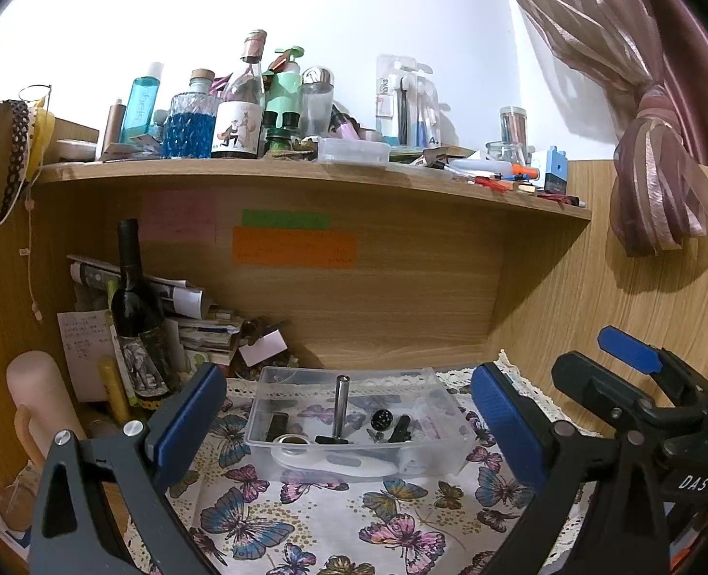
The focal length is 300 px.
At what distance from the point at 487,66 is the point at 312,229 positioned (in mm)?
521

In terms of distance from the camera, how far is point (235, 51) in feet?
1.202

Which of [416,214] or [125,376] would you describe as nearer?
[125,376]

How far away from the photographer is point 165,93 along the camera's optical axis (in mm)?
358

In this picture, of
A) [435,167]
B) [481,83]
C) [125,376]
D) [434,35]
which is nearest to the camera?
[435,167]

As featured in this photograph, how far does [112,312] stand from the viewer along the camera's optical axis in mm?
266

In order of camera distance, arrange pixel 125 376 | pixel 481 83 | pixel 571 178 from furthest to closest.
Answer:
1. pixel 481 83
2. pixel 571 178
3. pixel 125 376

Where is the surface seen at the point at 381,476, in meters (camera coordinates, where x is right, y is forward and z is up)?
(0.034, 0.298, -0.223)

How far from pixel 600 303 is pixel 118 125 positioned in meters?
0.682

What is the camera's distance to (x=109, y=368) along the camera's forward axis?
0.959 ft

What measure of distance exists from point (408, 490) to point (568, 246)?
16.89 inches

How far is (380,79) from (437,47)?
199mm

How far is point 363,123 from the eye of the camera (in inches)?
17.90

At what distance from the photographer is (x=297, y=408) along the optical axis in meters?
0.425

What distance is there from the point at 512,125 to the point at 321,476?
2.034 feet

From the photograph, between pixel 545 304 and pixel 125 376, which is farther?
pixel 545 304

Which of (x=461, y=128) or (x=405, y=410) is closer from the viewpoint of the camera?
(x=405, y=410)

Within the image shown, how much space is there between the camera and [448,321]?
58.0 cm

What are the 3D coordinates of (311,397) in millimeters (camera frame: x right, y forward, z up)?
(-69, 452, -177)

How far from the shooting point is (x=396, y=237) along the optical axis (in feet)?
1.670

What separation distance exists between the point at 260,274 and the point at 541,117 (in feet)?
2.104

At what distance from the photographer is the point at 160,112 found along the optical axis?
0.327 meters

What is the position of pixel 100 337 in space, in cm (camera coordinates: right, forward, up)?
(-35.6, 29.9, -7.3)
